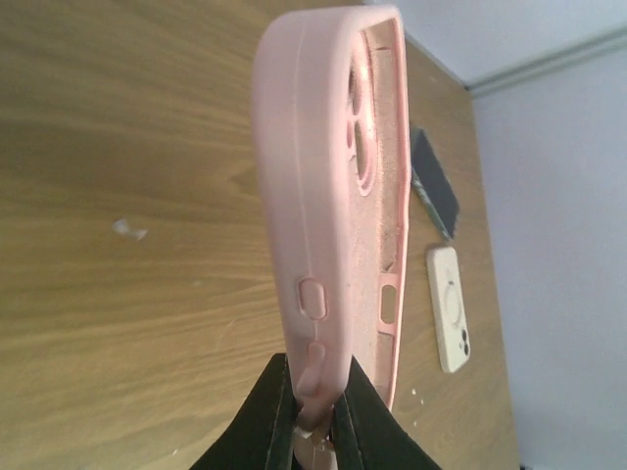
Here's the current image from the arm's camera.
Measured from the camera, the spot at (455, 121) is six hundred fourteen millimetres away.
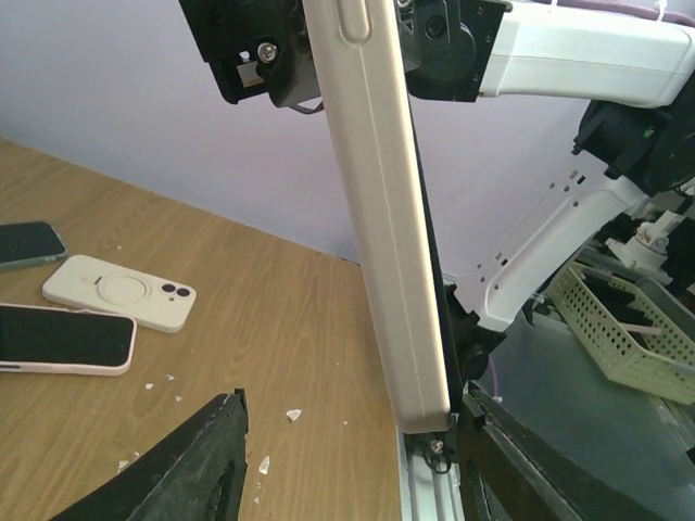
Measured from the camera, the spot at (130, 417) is three hundred eighty-eight millimetres away.
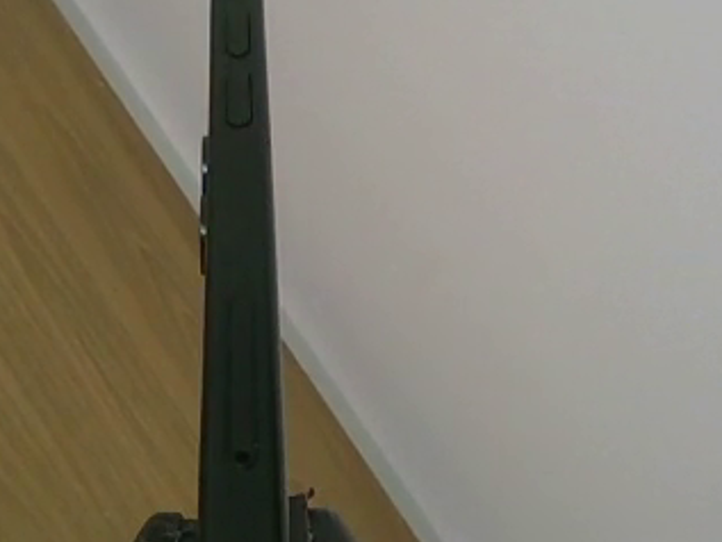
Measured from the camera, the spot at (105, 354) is four hundred fifty-five millimetres away.
